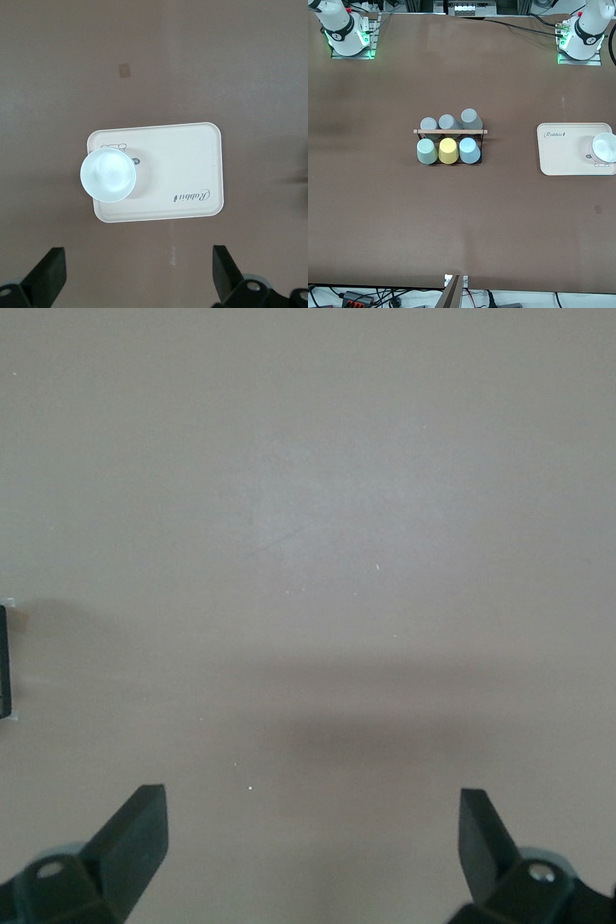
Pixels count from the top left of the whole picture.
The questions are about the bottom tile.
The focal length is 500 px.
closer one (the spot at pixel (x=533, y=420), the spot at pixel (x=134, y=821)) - the spot at pixel (x=134, y=821)
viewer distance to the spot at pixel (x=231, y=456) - 55.6cm
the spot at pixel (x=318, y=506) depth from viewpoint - 55.2cm
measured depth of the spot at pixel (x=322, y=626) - 56.5cm
